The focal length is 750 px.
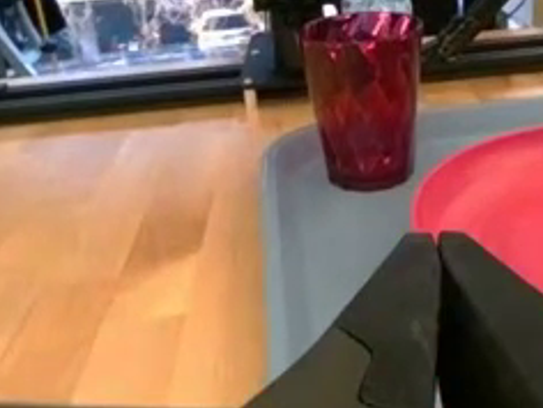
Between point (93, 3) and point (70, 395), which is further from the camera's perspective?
point (93, 3)

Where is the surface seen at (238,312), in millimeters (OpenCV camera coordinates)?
(-17, 60, 433)

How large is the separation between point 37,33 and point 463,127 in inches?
82.87

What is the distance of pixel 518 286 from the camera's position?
0.084 meters

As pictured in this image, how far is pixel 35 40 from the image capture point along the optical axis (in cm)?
245.5

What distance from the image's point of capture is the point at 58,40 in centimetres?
261.7

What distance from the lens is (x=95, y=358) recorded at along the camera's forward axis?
417 millimetres

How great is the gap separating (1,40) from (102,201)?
1.822 metres

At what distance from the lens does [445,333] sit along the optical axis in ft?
0.290

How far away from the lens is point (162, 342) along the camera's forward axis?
41.9 centimetres

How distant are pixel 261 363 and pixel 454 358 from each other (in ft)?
1.011

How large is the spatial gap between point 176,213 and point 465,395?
1.574 ft

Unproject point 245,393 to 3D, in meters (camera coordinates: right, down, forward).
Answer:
(-0.011, 0.090, 0.373)

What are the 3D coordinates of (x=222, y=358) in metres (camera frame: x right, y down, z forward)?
(-0.024, 0.079, 0.399)

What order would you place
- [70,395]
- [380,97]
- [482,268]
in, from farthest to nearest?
[380,97] > [70,395] > [482,268]

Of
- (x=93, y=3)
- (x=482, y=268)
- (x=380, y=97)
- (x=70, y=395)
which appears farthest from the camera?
(x=93, y=3)

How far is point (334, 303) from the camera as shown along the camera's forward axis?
42.8 centimetres

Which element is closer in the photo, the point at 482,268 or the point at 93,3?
the point at 482,268

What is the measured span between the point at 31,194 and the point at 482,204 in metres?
0.358

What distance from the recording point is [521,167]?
0.497 metres

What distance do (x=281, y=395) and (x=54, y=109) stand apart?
2.522 ft

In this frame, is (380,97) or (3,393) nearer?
(3,393)

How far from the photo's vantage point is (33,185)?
63.6 centimetres
